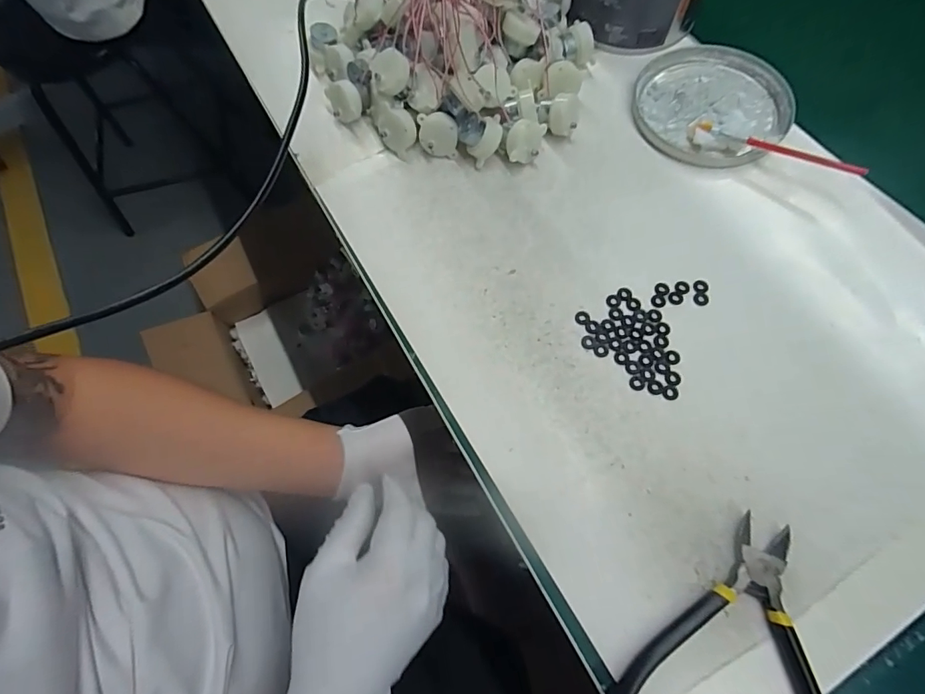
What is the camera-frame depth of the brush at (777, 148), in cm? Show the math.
Edges: (689, 131), (867, 169)
Actual span parallel to the image plane ≈ 14.9 cm
Span in the image = √((867 − 689)² + (169 − 131)²) = 182 px
Focal length ≈ 450 px
Distance from the camera = focal length × actual span / span in the image = 450 × 14.9 / 182 = 36.8 cm
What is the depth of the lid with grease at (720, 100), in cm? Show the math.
Edges: (631, 105), (795, 105)
Actual span parallel to the image plane ≈ 14.5 cm
Span in the image = 795 − 631 = 164 px
Distance from the camera = focal length × actual span / span in the image = 450 × 14.5 / 164 = 39.8 cm
